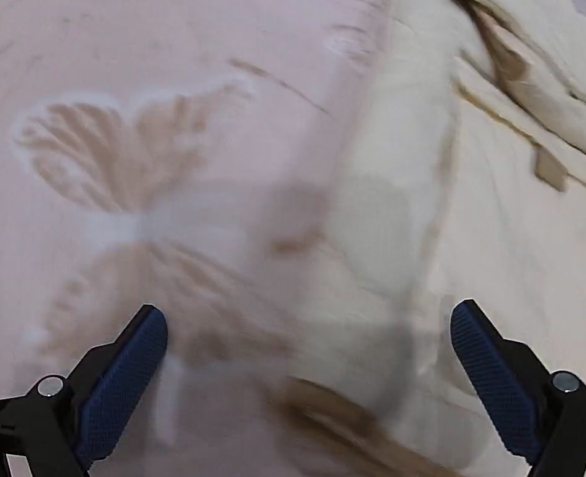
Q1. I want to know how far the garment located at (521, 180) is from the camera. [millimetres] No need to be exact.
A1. 168 millimetres

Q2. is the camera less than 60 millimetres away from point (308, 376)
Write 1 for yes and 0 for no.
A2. 0

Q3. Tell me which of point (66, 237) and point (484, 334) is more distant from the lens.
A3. Point (66, 237)

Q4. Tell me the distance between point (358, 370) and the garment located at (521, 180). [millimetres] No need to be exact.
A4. 131 millimetres

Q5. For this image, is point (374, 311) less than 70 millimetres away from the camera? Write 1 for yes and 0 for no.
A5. 0

